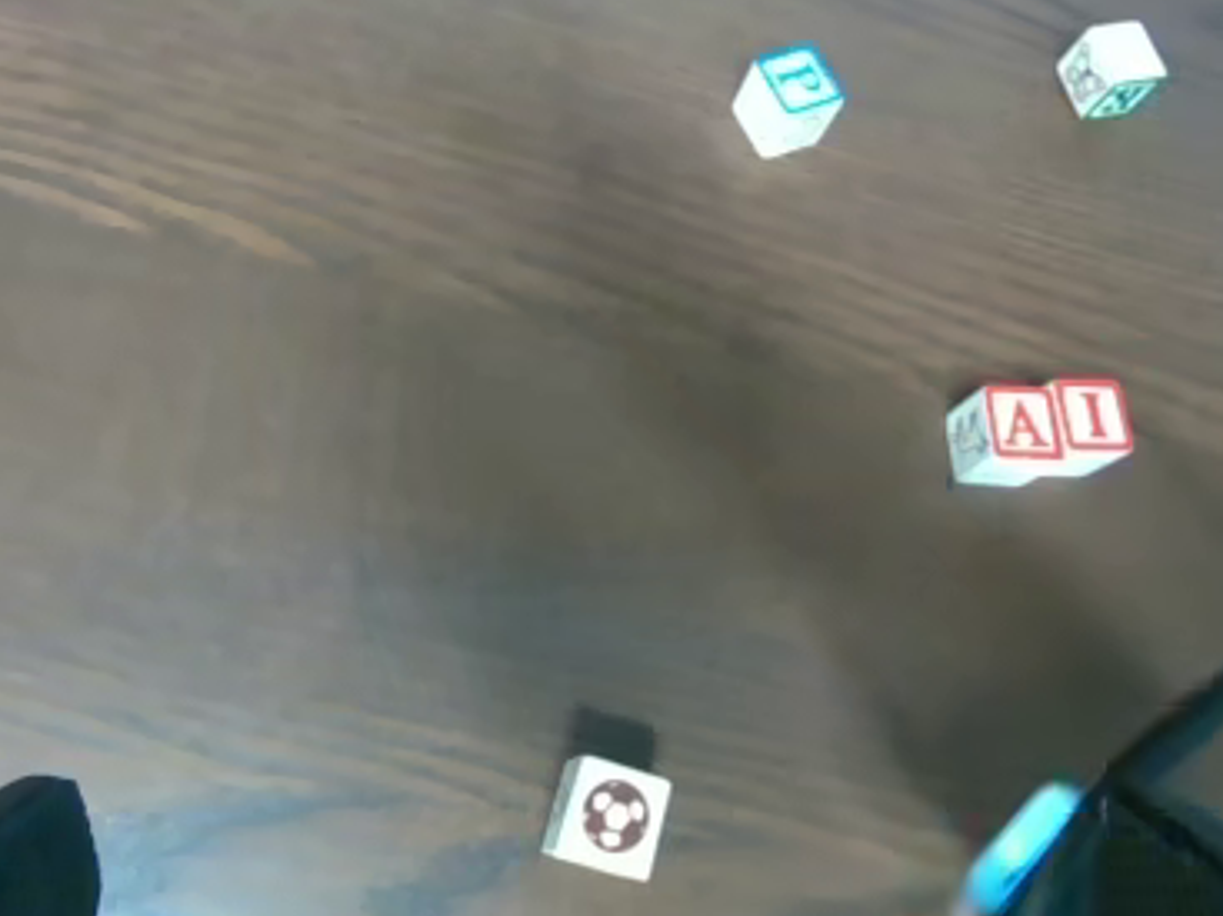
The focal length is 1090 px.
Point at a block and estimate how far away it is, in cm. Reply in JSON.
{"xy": [791, 98], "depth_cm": 43.6}
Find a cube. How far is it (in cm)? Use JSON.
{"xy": [1111, 71], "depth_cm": 47.8}
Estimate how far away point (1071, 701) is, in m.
0.40
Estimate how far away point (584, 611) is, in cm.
38.0
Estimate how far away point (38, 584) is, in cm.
34.9
